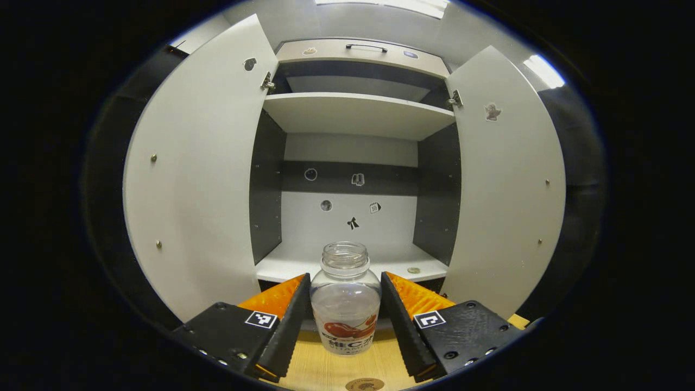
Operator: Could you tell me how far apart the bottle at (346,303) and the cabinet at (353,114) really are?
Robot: approx. 44.0 cm
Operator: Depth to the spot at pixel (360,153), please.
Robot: approx. 56.4 cm
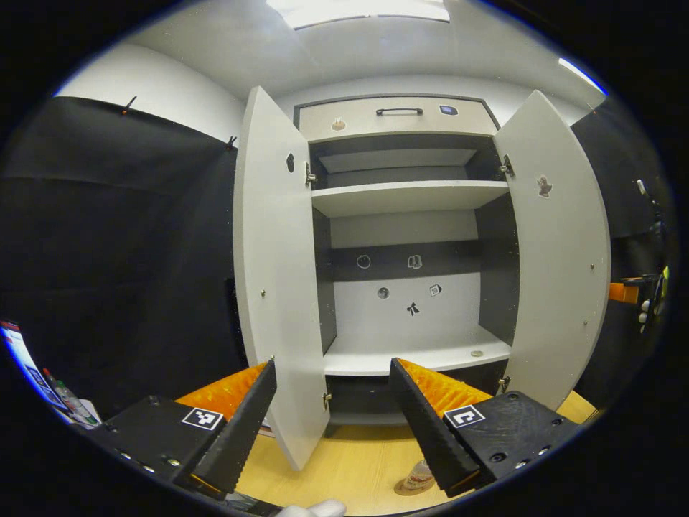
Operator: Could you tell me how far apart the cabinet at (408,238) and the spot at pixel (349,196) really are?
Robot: approx. 28.3 cm
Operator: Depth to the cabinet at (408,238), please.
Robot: approx. 68.4 cm
